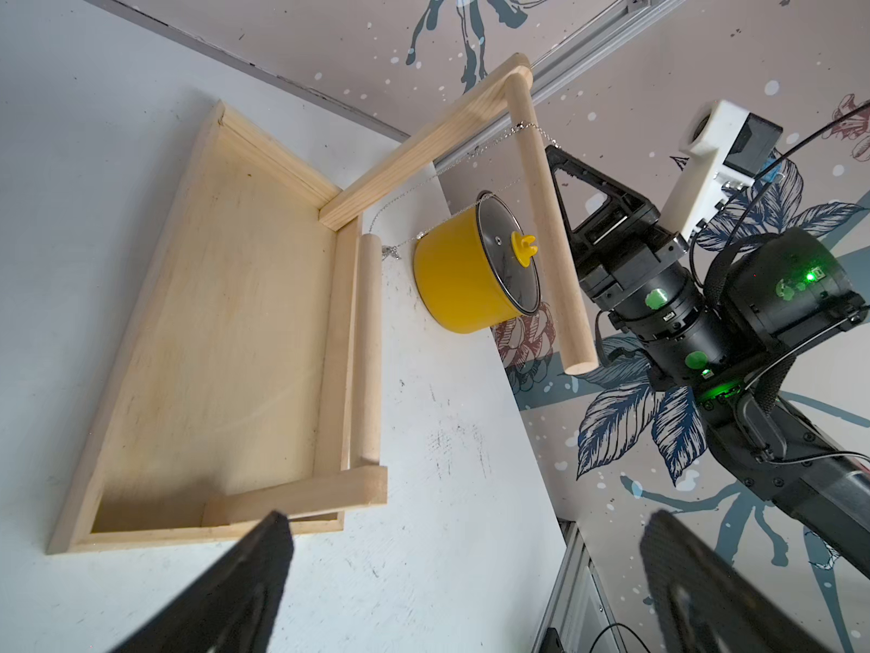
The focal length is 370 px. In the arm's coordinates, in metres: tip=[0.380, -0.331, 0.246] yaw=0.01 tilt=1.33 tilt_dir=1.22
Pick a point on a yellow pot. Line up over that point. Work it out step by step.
Yellow pot: pixel (455, 283)
Going straight down, the gripper lands at: (124, 580)
Error right in the picture ~ 0.186 m
Error up in the picture ~ 0.308 m
Picture right, in the arm's axes = (cos(yaw), sin(yaw)) = (cos(0.01), sin(0.01)) = (1.000, 0.010)
Picture up, in the arm's axes = (-sin(yaw), cos(yaw)) = (-0.010, 1.000)
Move = error right * picture right + error up * picture up = 0.186 * (1.000, 0.010) + 0.308 * (-0.010, 1.000) = (0.183, 0.310) m
New position = tip + move = (0.380, -0.331) + (0.183, 0.310) = (0.563, -0.021) m
Distance to move = sqrt(0.183**2 + 0.310**2) = 0.360 m
Lined up to begin with (within 0.02 m)? 0.360 >= 0.02, so no
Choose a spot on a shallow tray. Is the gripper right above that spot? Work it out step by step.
Shallow tray: pixel (230, 339)
Going straight down, the gripper lands at: (124, 580)
Error right in the picture ~ -0.005 m, after correcting for the viewing angle (in raw pixels, the point is right of the landing spot)
Error up in the picture ~ 0.144 m
Picture right, in the arm's axes = (cos(yaw), sin(yaw)) = (cos(0.01), sin(0.01)) = (1.000, 0.010)
Picture up, in the arm's axes = (-sin(yaw), cos(yaw)) = (-0.010, 1.000)
Move = error right * picture right + error up * picture up = -0.005 * (1.000, 0.010) + 0.144 * (-0.010, 1.000) = (-0.006, 0.144) m
New position = tip + move = (0.380, -0.331) + (-0.006, 0.144) = (0.374, -0.187) m
Distance to move = sqrt((-0.006)**2 + 0.144**2) = 0.144 m
Lined up (within 0.02 m)? 0.144 >= 0.02, so no
